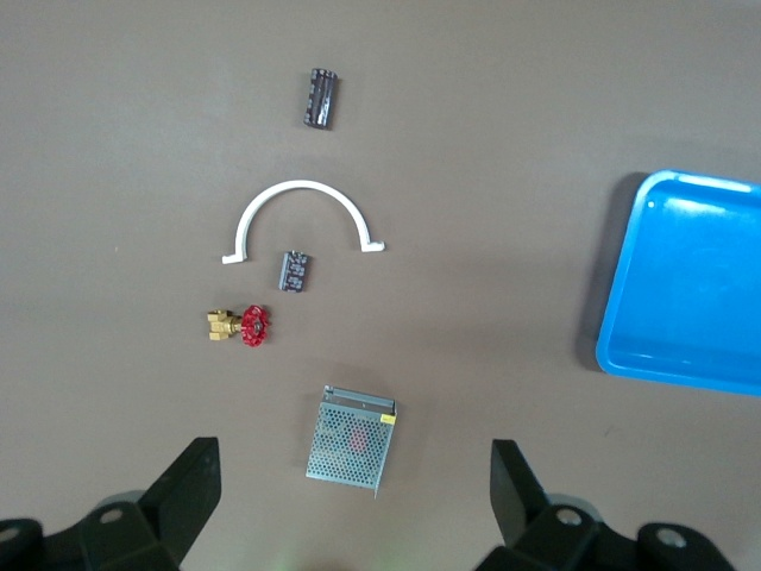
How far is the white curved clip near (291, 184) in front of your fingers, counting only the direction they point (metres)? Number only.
0.399
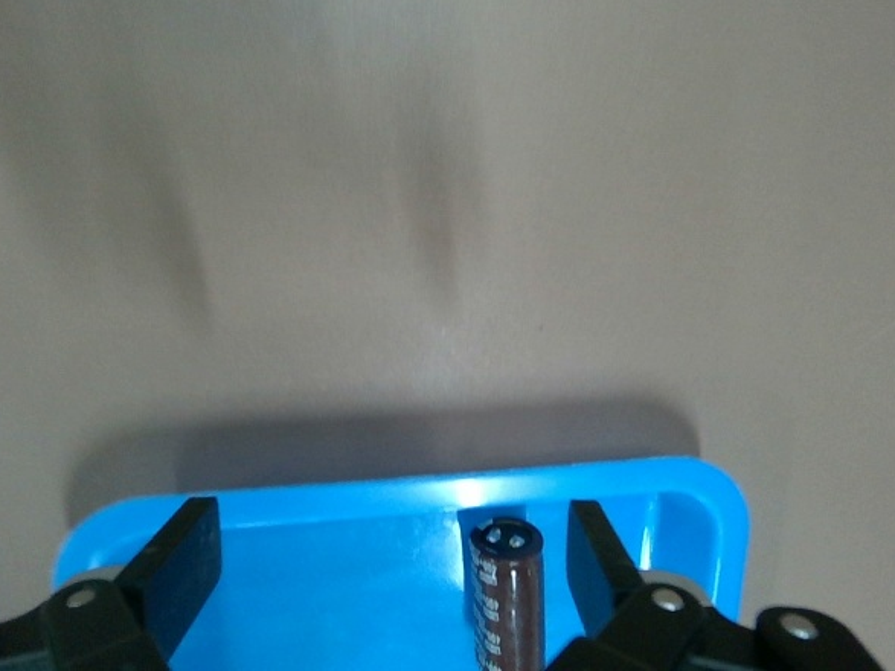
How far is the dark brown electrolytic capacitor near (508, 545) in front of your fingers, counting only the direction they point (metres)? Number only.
0.070
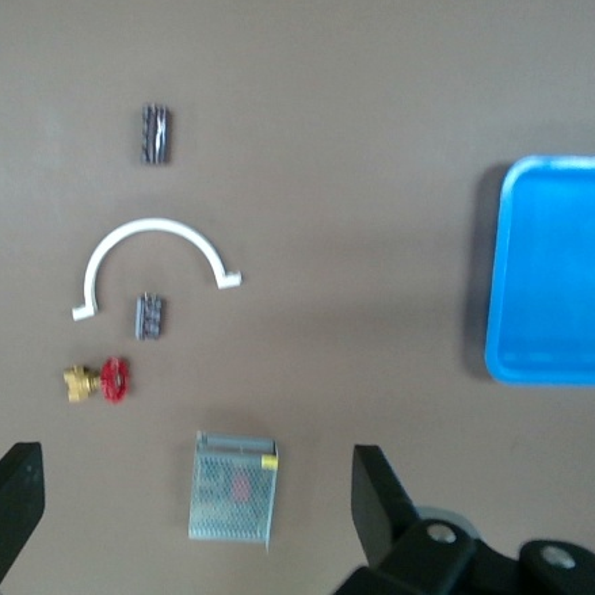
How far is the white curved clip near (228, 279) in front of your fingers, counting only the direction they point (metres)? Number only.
0.441
